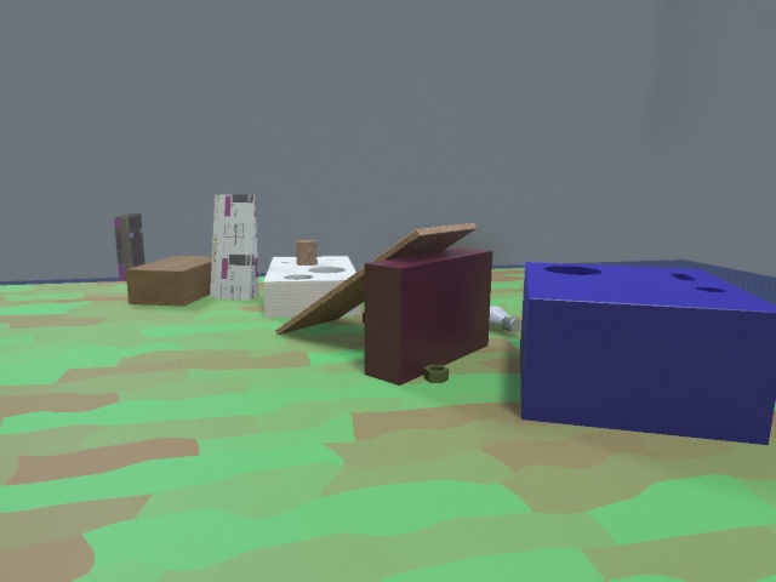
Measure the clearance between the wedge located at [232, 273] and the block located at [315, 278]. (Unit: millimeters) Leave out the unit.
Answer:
15
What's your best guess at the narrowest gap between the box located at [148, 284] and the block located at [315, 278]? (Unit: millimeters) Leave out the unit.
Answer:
63
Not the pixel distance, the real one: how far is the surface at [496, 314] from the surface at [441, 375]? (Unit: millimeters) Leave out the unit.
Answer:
147
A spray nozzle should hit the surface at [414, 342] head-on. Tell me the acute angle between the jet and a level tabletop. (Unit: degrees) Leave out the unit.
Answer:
0
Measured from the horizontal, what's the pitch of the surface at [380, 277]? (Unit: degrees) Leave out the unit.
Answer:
90
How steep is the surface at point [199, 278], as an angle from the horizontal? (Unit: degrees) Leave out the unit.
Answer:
90
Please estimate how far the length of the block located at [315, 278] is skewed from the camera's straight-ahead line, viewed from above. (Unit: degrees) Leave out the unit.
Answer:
9
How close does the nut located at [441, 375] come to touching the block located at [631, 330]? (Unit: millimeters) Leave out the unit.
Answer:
52
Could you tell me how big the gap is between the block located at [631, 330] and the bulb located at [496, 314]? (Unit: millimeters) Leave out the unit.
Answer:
29
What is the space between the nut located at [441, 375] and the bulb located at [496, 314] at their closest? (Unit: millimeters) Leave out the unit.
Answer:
122
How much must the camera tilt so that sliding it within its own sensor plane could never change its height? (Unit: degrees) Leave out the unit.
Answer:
78
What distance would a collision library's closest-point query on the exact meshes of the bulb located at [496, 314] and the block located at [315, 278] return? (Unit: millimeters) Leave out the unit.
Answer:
134
